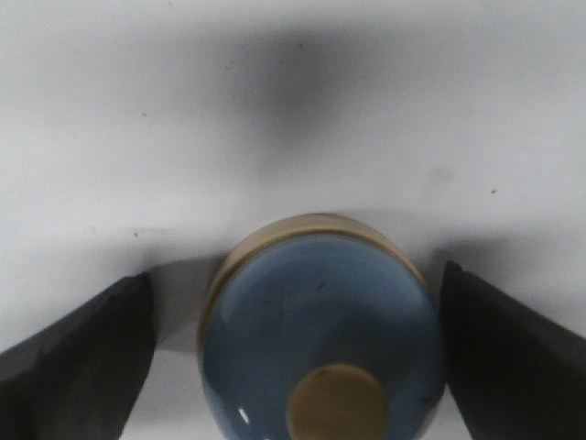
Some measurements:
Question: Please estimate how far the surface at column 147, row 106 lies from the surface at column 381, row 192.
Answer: 6.8 centimeters

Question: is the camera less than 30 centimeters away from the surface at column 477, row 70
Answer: Yep

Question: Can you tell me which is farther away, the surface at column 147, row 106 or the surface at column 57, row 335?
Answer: The surface at column 147, row 106

